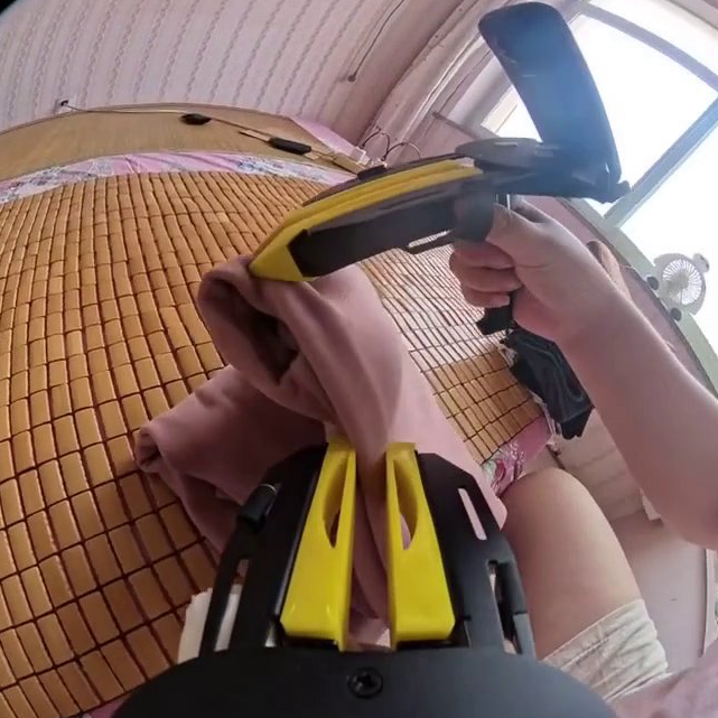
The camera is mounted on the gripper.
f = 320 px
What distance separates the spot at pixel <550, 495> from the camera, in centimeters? 35.4 cm.
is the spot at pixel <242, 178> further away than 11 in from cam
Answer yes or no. Yes.
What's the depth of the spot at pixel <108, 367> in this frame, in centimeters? 26.9 cm.
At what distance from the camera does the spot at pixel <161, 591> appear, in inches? 6.4 in.
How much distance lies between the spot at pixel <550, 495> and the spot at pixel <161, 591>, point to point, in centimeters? 45.9 cm.
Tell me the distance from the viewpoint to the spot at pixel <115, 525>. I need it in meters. 0.180 m.
